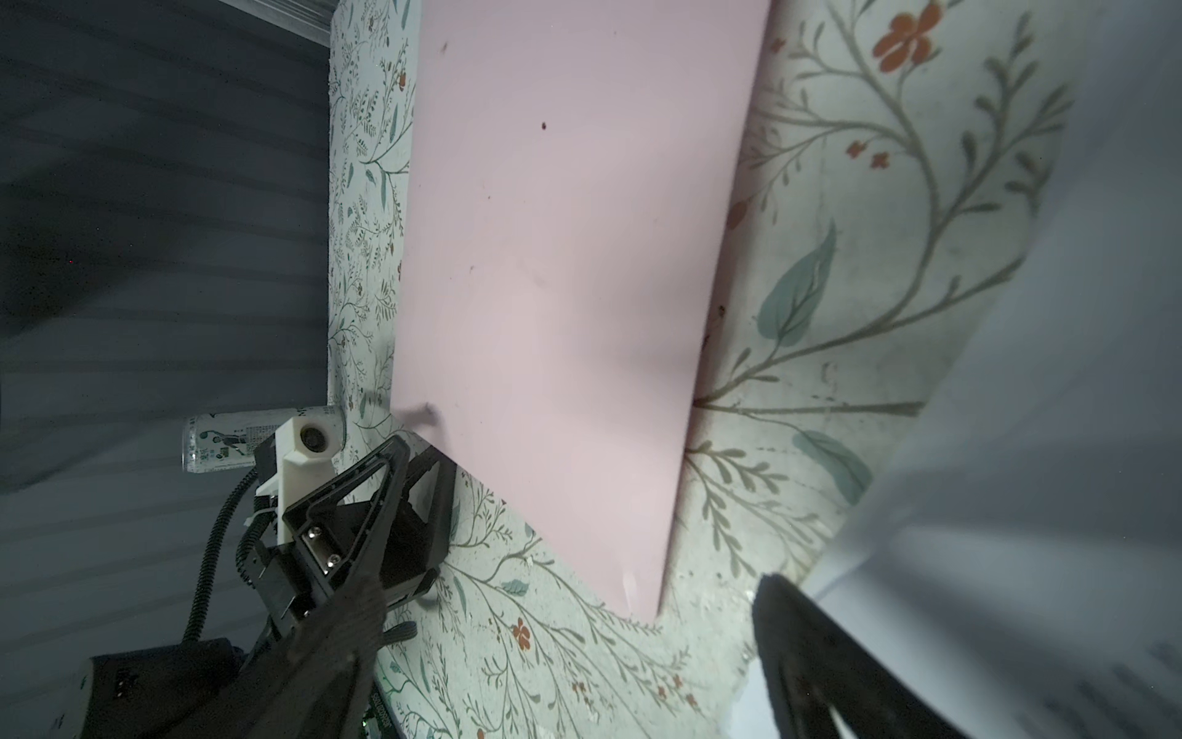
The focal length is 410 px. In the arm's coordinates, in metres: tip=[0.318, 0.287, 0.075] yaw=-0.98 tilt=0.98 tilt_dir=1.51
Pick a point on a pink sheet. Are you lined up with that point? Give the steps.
Pink sheet: at (580, 109)
Spot straight below the gripper: (713, 533)
Error right in the picture: about -0.045 m
Error up in the picture: about 0.149 m
Picture right, in the arm's axes = (cos(yaw), sin(yaw)) = (cos(-0.98), sin(-0.98)) = (0.557, -0.830)
Picture up, in the arm's axes = (-sin(yaw), cos(yaw)) = (0.830, 0.557)
Move = error right * picture right + error up * picture up = -0.045 * (0.557, -0.830) + 0.149 * (0.830, 0.557) = (0.099, 0.120) m
New position = tip + move = (0.318, 0.287) + (0.099, 0.120) = (0.417, 0.407) m
Length of the move = sqrt(0.099^2 + 0.120^2) = 0.156 m
Lined up (within 0.02 m)? 0.156 >= 0.02, so no
